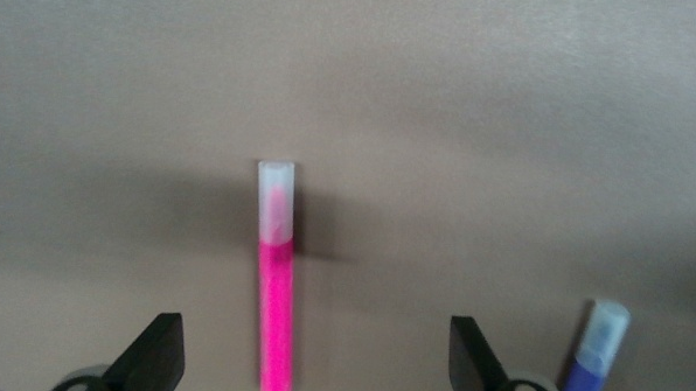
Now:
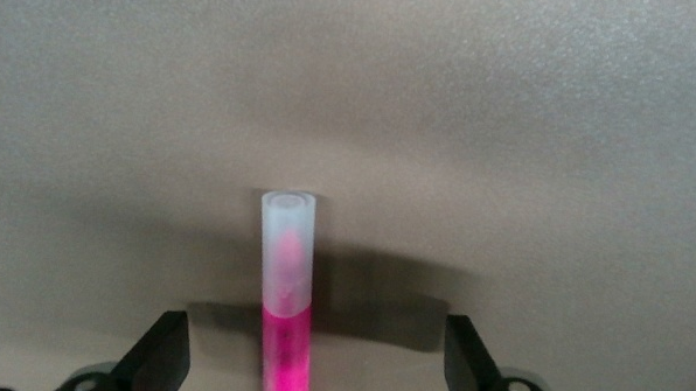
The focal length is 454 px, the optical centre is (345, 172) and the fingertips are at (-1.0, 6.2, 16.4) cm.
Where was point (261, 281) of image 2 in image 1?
[257, 223]
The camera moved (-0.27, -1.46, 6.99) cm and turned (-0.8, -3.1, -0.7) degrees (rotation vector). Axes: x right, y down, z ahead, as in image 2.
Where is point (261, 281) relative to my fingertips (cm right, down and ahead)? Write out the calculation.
In image 1: (257, 223)
Lens distortion: small
Without the rotation = (257, 223) rotated by (0.8, 3.1, 0.7) degrees = (282, 215)
Disparity in y = 215 - 281 = -66 px
Pixels from centre = 215 - 172 = 43 px
Depth = (focal length * move down - pixels from centre * move ahead) / disparity = (454 * (-1.46) - 43 * 6.99) / (-66) = (-662.84 - 300.57) / (-66) = -963.41 / (-66) = 14.6 cm
Right of the camera = (x - centre x) * depth / focal length = (261 - 345) * 14.6 / 454 = -2.7 cm
Down from the camera = (y - centre y) * depth / focal length = (281 - 172) * 14.6 / 454 = 3.5 cm
Offset = (right, down, depth) - fingertips = (-2.7, 3.5, 14.6) - (-1.0, 6.2, 16.4) = (-1.7, -2.7, -1.8) cm
Between the fingers? no
